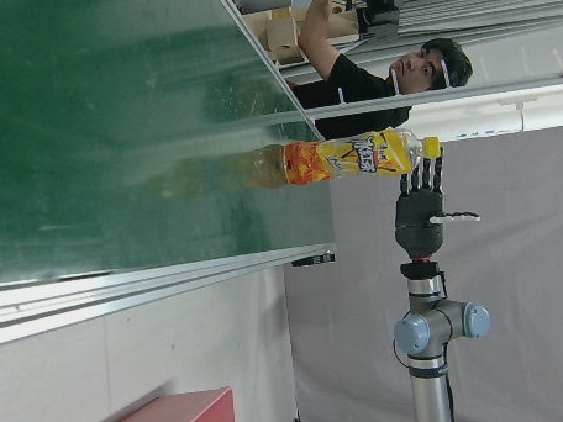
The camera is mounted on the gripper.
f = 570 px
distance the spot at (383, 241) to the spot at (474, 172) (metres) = 0.33
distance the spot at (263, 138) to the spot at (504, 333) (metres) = 1.23
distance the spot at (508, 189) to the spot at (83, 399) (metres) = 1.38
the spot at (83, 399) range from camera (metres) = 0.61
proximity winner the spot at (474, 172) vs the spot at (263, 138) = spot at (263, 138)
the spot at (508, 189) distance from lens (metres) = 1.66
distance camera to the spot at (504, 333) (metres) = 1.65
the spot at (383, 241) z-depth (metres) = 1.72
